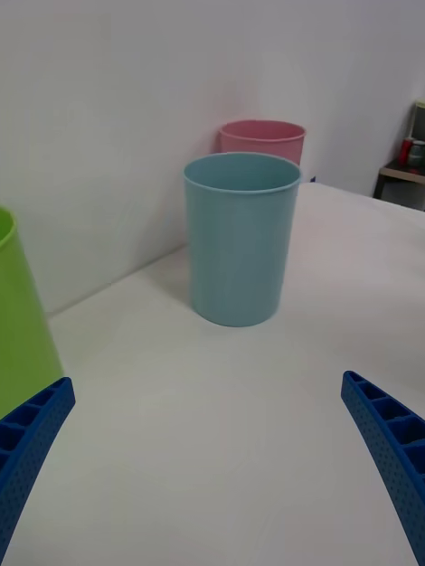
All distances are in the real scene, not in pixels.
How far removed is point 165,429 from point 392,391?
286 millimetres

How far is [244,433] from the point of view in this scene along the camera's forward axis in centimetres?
40.2

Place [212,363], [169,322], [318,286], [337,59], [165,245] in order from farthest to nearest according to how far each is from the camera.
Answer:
[337,59] → [165,245] → [318,286] → [169,322] → [212,363]

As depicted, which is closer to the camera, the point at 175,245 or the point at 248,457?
the point at 248,457

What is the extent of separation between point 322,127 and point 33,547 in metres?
1.078

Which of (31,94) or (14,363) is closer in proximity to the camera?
(14,363)

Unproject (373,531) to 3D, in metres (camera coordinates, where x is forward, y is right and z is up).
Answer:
(0.320, 0.147, -0.226)

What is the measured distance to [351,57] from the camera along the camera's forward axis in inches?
38.24

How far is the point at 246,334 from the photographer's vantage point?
540mm

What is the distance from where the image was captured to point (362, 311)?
1.896 ft

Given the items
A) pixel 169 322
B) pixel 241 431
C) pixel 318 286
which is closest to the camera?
pixel 241 431

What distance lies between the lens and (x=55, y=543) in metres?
0.316

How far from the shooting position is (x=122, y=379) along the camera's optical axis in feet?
1.544

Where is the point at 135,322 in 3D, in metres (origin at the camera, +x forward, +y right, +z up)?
(0.564, -0.123, -0.063)

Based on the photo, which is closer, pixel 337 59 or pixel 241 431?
pixel 241 431

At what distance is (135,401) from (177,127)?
0.457 metres

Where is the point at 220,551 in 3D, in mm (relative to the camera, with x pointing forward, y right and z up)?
(309, 7, -236)

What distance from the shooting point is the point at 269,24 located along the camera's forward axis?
69.0 cm

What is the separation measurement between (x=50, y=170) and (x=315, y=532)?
52.2 centimetres

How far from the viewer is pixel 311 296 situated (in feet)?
2.024

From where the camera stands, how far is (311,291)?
627 millimetres

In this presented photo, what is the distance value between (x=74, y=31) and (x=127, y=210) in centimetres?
25.5

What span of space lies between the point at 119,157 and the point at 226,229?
233mm
